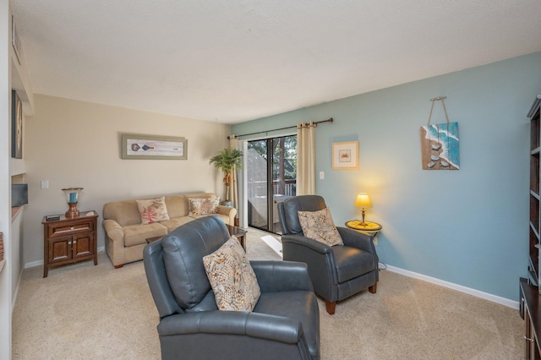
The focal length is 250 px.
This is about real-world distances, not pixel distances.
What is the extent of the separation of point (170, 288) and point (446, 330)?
88.9 inches

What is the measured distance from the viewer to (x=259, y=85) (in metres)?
3.16

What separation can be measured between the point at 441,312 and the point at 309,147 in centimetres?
268

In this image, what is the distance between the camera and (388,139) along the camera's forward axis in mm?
3273

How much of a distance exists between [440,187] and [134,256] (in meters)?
4.09

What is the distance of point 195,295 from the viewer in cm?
141

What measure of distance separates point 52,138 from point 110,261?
199cm

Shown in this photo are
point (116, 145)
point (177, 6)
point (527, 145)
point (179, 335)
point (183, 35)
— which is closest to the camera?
point (179, 335)

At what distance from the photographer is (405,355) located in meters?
1.81

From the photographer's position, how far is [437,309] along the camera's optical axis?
7.81 feet

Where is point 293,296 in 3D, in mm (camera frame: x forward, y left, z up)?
(1681, -158, -789)

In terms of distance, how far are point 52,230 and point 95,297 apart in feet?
3.99

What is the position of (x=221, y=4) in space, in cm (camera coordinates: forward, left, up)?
(163, 32, 116)

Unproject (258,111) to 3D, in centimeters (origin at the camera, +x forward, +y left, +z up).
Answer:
(458, 23, 126)

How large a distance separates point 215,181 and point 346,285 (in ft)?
13.0

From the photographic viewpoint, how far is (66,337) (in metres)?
2.03

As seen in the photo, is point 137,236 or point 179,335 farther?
point 137,236

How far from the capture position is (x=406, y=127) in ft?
10.2

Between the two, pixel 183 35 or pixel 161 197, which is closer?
pixel 183 35

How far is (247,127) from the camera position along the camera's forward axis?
541 centimetres

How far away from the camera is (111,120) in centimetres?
414

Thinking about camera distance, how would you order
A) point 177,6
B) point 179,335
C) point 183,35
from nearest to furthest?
point 179,335 → point 177,6 → point 183,35

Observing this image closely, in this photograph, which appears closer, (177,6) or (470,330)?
(177,6)
